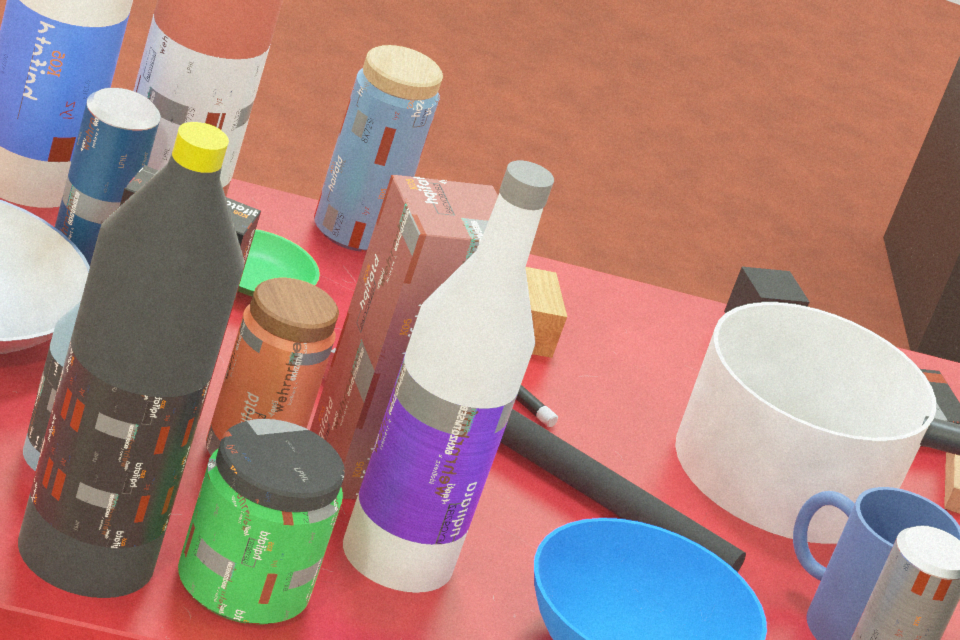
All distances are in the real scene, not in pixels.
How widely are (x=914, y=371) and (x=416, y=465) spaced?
47.3 cm

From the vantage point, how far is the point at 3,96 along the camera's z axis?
219.0 cm

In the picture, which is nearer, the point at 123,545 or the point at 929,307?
the point at 123,545

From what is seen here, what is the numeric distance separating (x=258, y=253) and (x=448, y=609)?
0.41 metres

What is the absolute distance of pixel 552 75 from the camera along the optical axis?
466.7 cm

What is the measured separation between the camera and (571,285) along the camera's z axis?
7.750 ft

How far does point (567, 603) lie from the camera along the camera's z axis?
77.93 inches

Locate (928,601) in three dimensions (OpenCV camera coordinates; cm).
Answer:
(28.8, 18.1, 192.6)

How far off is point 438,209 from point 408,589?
0.25 m

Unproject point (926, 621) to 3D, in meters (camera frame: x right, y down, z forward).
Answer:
(0.288, 0.194, 1.935)

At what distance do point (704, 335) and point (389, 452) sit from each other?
50.0 cm

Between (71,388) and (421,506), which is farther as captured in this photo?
(421,506)

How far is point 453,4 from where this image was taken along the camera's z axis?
4778 mm

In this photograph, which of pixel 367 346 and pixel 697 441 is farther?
pixel 697 441

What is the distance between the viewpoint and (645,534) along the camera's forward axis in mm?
2007

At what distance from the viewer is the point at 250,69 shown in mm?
2191

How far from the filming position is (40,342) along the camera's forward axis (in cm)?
202.4
